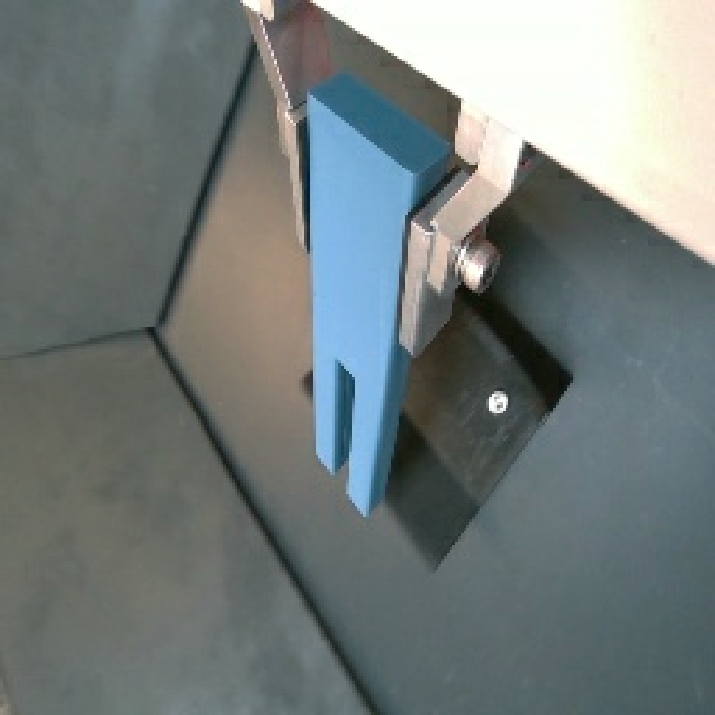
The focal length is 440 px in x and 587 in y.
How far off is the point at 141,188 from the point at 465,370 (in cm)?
29.0

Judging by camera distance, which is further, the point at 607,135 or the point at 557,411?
the point at 557,411

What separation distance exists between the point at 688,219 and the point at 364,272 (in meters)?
0.08

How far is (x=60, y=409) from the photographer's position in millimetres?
402

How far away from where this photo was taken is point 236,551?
0.35 m

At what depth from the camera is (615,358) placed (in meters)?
0.22

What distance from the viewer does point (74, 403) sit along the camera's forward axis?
0.40 m

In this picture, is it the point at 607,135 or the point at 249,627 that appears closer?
the point at 607,135

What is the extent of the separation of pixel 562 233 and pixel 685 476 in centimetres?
10.7

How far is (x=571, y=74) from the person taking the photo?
6.4 centimetres

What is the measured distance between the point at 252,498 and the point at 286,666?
0.336 feet

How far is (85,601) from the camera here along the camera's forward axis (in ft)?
1.12

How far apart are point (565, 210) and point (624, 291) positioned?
4.2cm

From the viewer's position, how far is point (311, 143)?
12.6 cm

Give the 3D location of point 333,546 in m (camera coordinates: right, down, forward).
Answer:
(-0.012, 0.107, 0.330)

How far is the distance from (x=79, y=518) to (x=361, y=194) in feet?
1.20

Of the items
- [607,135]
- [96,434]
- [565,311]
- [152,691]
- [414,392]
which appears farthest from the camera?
[96,434]

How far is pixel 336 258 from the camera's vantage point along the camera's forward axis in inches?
5.51

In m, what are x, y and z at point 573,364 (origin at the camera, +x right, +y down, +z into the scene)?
(0.120, 0.003, 0.231)

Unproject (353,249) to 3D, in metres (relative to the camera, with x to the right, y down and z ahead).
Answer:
(0.001, -0.024, 0.132)

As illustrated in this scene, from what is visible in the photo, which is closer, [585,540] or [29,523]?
[585,540]

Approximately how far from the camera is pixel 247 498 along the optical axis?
376 mm

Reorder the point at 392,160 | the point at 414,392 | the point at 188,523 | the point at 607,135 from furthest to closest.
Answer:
the point at 188,523
the point at 414,392
the point at 392,160
the point at 607,135
